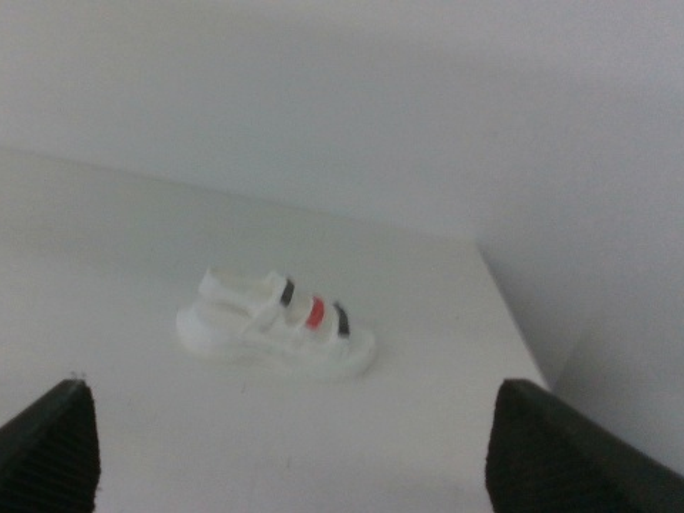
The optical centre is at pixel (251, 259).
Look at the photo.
Give three numbers, x, y, z, in cm: the position of the shoe relative to the camera, with axes x right, y down, z forward. (1.6, 4.4, 40.9)
